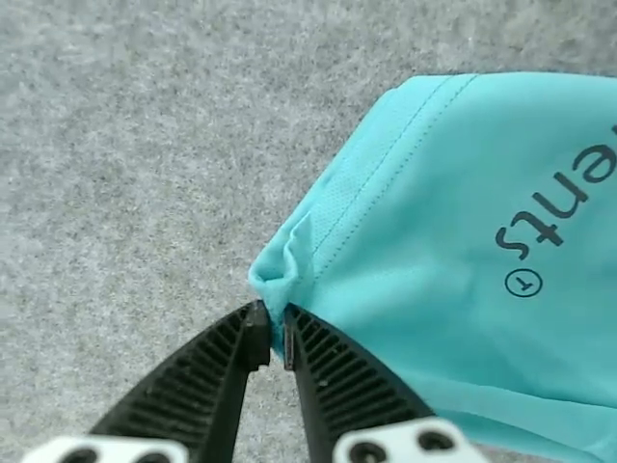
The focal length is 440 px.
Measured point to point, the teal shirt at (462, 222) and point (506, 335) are 4.1 cm apart.
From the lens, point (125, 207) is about 17.2 cm away.
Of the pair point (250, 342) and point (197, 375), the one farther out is point (250, 342).
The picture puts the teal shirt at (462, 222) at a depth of 14.3 cm.
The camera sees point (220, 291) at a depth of 17.5 cm.
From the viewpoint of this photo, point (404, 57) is 14.9 cm away.
